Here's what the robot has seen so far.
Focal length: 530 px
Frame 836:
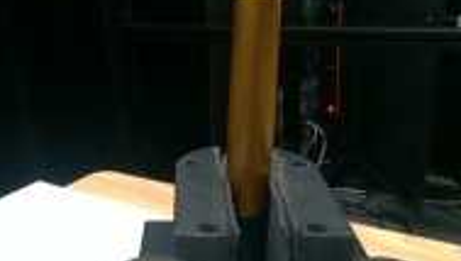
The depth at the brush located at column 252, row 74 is 0.09 m.
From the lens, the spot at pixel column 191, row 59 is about 1.52 m away.
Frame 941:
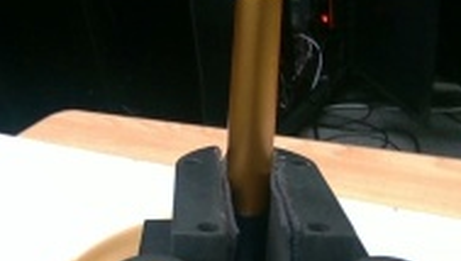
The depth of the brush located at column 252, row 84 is 0.10 m.
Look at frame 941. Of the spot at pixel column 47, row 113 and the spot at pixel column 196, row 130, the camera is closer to the spot at pixel column 196, row 130.
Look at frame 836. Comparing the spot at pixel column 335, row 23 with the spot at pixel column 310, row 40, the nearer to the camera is the spot at pixel column 310, row 40.
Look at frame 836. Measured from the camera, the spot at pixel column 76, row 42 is 1.48 m away.
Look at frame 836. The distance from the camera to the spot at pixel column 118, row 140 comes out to 1.55 m.
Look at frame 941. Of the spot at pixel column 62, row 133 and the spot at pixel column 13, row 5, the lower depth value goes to the spot at pixel column 62, row 133.
